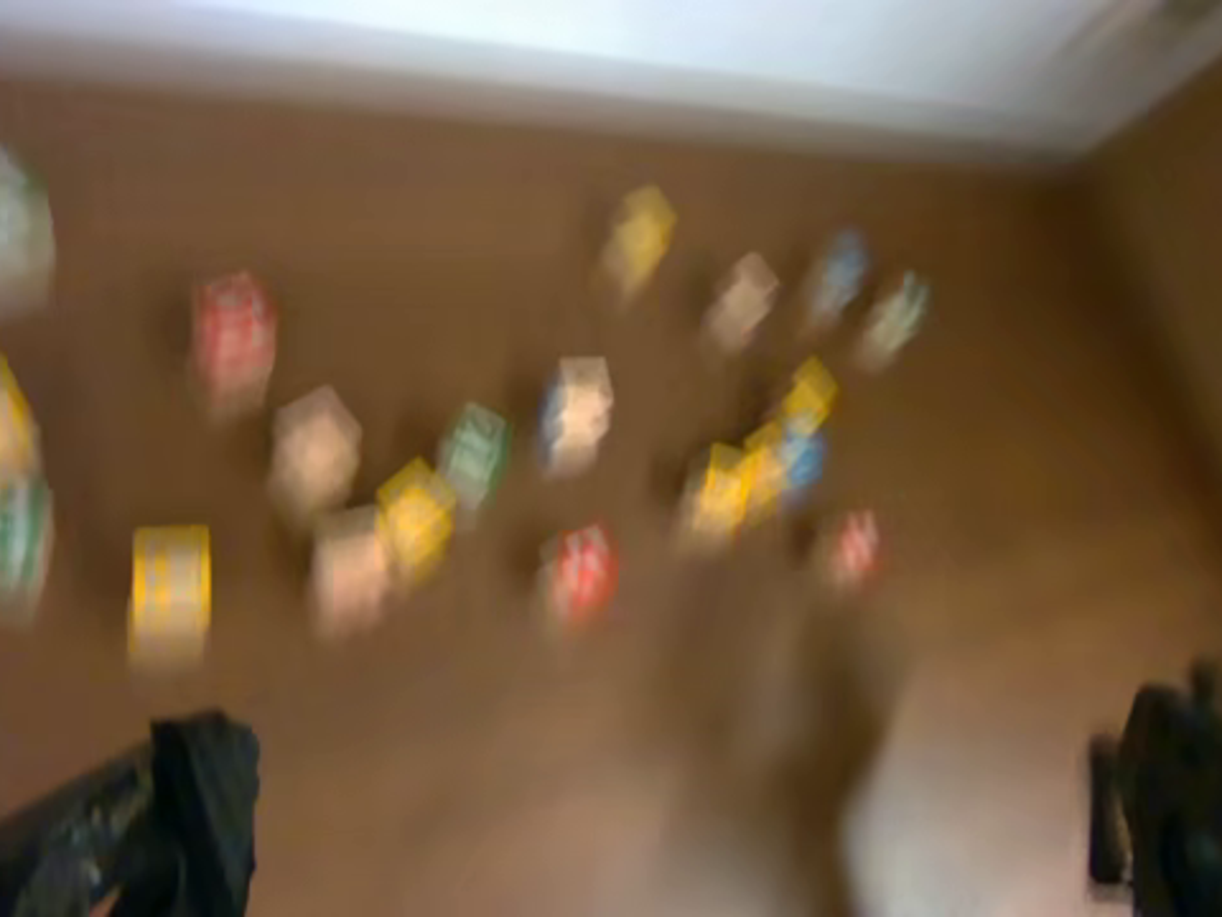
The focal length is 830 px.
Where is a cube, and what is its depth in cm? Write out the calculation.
Location: (169, 610)
Edges: (170, 528), (170, 661)
Size in pixels = 661 − 528 = 133 px
Actual size ≈ 6.4 cm
Distance = focal length × actual size ÷ size in pixels = 830 × 6.4 ÷ 133 = 39.9 cm
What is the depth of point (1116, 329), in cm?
92.1
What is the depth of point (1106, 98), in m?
0.876
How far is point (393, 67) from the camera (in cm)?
54.6
